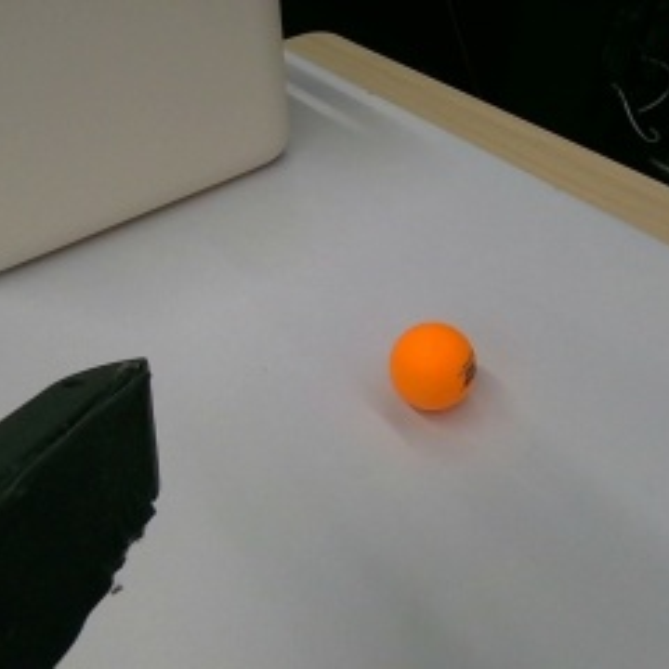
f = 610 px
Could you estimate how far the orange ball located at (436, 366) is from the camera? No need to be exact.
around 0.26 m

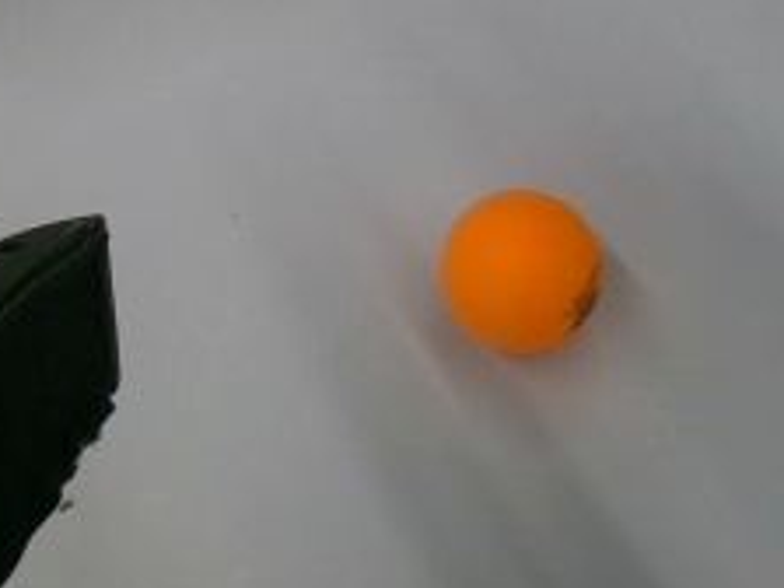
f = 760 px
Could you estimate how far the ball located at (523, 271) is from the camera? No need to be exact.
around 0.17 m

